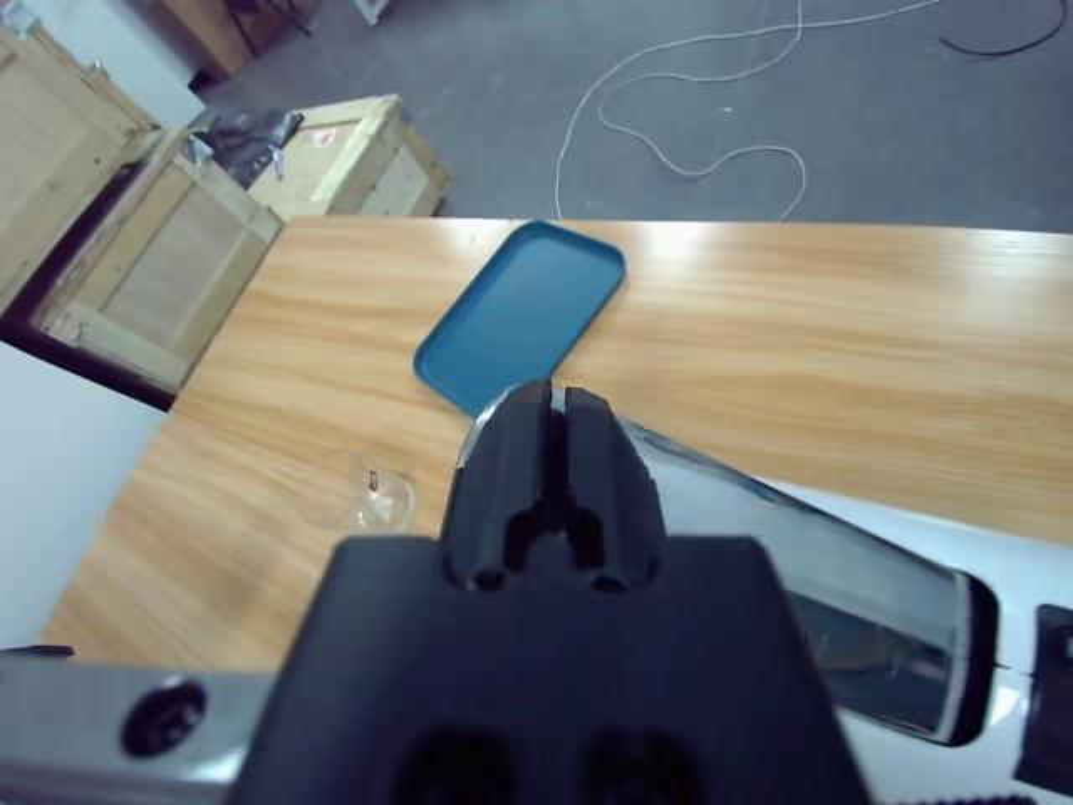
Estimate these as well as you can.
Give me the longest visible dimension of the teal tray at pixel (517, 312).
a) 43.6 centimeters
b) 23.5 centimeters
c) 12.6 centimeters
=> b) 23.5 centimeters
